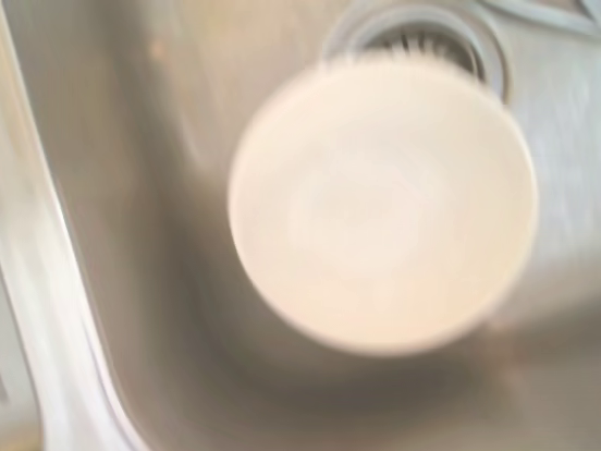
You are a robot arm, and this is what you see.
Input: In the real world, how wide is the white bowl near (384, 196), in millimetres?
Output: ~154 millimeters.
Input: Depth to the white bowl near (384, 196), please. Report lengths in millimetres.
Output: ~356 millimeters.
